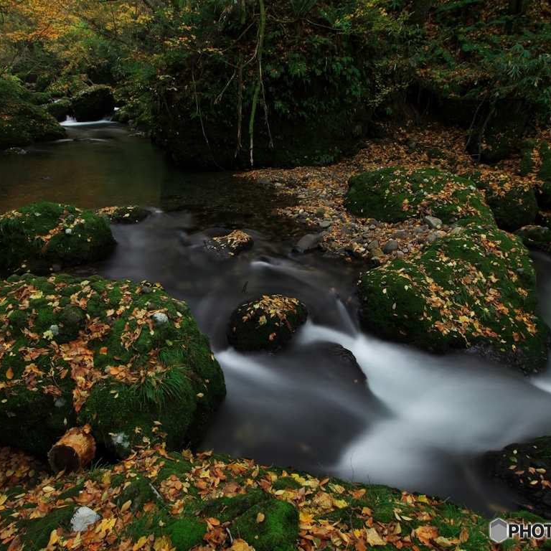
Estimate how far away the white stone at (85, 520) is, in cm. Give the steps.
Edges: (72, 530), (94, 511)
Physical span ≈ 21.1 cm
Span in pixels = √((94 − 72)² + (530 − 511)²) = 29 px
Focal length ≈ 370 px
Distance from the camera = focal length × physical span / span in pixels = 370 × 21.1 / 29 = 269.2 cm
